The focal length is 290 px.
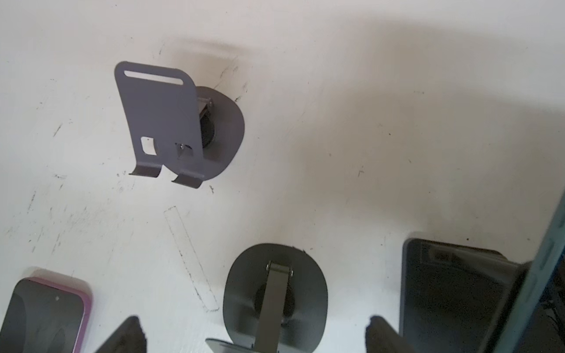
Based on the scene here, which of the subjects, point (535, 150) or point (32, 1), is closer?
point (535, 150)

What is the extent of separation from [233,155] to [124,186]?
105 millimetres

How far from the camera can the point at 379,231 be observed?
0.25 meters

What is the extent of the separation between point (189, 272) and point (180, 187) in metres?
0.07

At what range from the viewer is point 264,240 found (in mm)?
248

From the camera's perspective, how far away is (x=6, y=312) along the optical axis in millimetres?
233

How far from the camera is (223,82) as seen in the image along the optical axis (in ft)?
0.91

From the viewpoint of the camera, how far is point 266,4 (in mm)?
292

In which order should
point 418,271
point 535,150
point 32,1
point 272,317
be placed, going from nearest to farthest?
point 272,317 < point 418,271 < point 535,150 < point 32,1

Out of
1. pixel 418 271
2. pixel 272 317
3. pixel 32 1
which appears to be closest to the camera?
pixel 272 317

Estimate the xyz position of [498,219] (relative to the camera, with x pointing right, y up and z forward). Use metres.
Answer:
(0.167, -0.031, 0.247)

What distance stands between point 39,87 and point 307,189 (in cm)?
29.4

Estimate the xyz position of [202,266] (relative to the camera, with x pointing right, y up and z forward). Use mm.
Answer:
(-68, -71, 246)

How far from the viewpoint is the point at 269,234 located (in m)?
0.25

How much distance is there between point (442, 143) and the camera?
26.0 centimetres

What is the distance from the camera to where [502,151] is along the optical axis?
257 mm

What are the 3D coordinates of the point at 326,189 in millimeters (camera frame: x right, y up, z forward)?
(36, -10, 255)

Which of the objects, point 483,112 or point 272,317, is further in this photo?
point 483,112

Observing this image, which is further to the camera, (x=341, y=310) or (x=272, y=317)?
(x=341, y=310)

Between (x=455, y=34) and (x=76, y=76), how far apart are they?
14.63 inches

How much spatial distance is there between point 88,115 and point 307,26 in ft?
0.76

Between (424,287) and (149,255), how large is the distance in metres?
0.22

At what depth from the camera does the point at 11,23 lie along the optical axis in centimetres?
30.0
